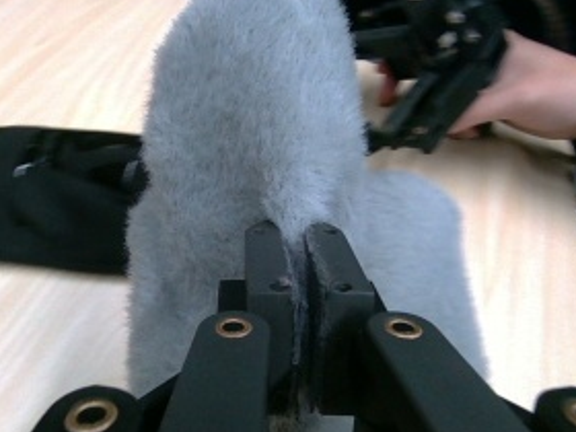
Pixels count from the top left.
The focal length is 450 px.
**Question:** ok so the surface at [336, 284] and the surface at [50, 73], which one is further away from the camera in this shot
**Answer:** surface at [50, 73]

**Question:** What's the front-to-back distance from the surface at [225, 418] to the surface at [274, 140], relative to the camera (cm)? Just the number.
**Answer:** 6.7

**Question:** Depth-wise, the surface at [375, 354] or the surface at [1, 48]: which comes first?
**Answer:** surface at [375, 354]

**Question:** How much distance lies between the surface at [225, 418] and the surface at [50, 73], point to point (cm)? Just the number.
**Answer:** 34.1

